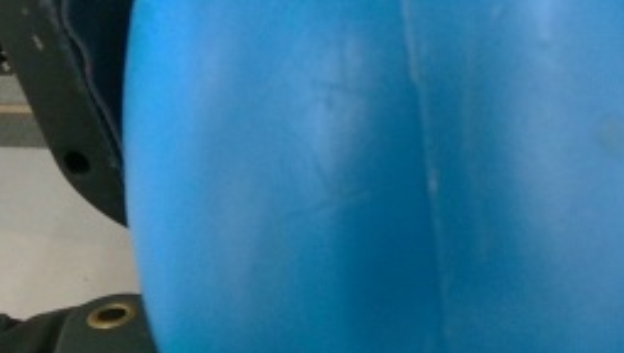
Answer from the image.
3D distance between the point at x=192, y=337 and the point at x=373, y=229 (m) = 0.025
viewer distance to the point at x=192, y=337 (m) = 0.062
camera depth of the point at x=52, y=319 (m) = 0.431
